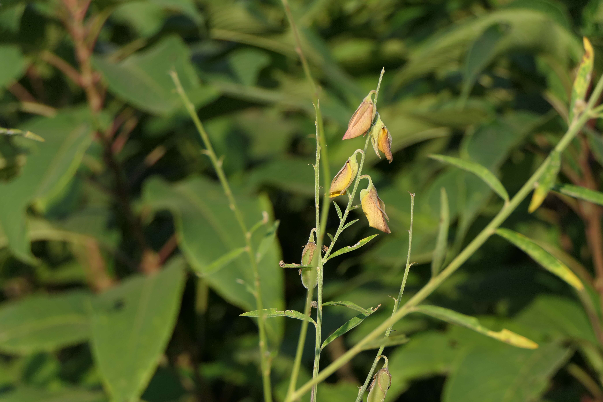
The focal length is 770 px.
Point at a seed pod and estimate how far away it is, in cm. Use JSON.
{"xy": [309, 261], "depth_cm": 31.9}
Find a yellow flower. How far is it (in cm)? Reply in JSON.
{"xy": [374, 207], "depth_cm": 31.0}
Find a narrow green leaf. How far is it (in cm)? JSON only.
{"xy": [475, 325], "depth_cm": 27.0}
